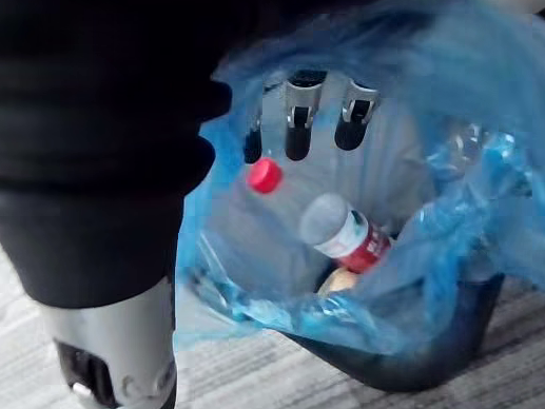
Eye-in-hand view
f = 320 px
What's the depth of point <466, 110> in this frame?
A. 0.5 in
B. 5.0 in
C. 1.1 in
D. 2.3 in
B. 5.0 in
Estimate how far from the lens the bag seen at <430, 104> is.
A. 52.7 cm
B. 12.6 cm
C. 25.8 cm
B. 12.6 cm
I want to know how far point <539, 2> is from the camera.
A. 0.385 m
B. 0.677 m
A. 0.385 m
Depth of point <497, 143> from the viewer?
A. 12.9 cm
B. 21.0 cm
A. 12.9 cm
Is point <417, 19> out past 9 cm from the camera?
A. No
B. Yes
B. Yes
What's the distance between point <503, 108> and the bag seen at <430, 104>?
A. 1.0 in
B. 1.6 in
A. 1.0 in
